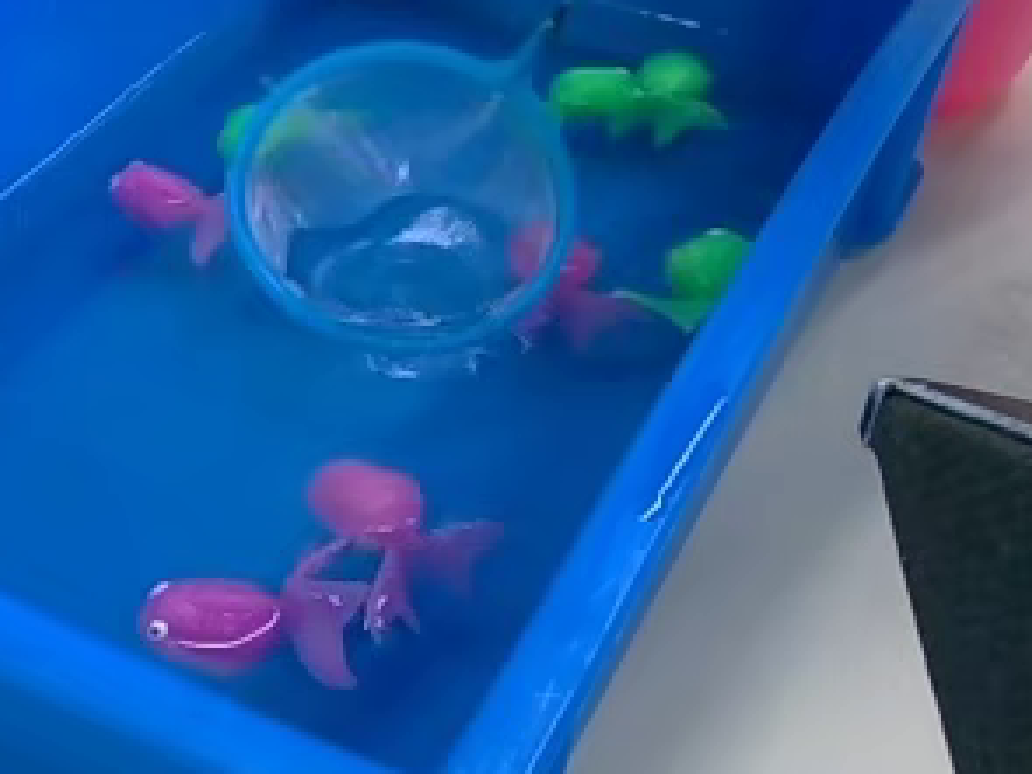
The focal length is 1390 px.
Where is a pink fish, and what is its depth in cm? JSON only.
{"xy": [152, 197], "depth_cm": 32.3}
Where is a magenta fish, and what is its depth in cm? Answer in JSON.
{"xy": [222, 632], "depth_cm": 23.9}
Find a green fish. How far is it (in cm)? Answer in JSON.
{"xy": [697, 267], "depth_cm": 31.0}
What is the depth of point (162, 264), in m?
0.315
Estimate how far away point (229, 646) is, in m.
0.238
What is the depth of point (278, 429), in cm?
27.7
